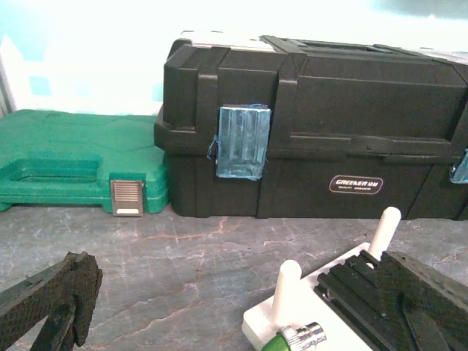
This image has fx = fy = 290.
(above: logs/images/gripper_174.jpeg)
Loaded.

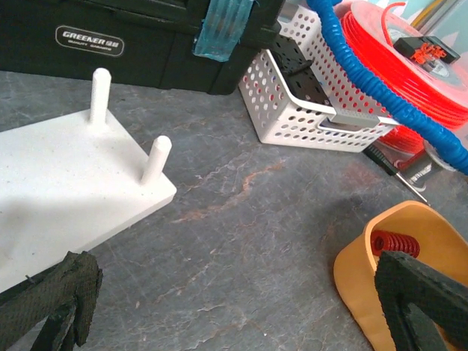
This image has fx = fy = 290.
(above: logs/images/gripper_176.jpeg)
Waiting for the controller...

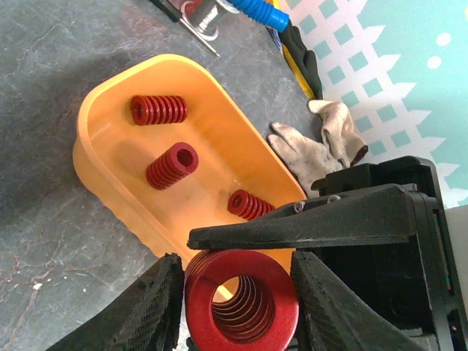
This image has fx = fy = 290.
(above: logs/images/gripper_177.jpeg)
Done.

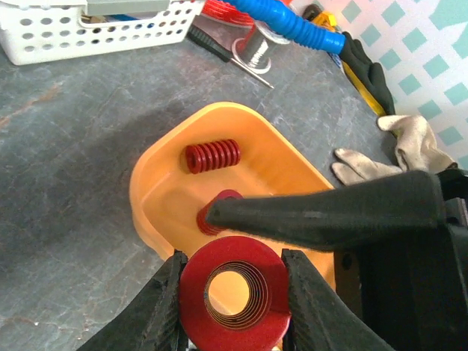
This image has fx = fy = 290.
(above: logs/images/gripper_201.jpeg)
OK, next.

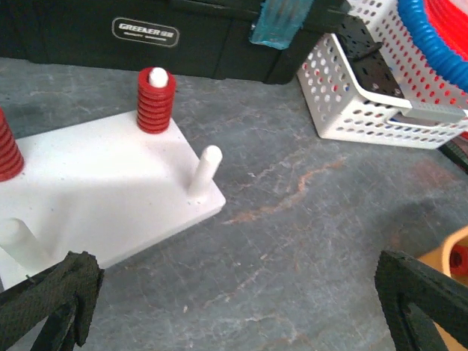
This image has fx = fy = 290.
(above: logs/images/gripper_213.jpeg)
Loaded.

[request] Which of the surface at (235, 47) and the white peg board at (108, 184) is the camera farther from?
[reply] The surface at (235, 47).
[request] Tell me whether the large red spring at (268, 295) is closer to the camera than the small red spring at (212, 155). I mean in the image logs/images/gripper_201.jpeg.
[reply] Yep.
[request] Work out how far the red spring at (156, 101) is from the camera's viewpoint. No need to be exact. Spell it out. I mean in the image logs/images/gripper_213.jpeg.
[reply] Twenty-three centimetres.
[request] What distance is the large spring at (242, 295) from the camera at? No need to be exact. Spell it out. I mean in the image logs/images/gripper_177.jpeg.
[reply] Ten centimetres.
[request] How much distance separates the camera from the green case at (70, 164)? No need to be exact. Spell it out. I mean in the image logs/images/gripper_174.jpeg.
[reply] Thirty-three centimetres.
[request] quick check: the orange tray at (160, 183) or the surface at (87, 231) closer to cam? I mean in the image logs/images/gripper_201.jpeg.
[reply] The surface at (87, 231).
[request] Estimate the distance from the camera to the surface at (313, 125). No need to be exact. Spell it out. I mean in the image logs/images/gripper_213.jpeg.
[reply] Thirty-six centimetres.
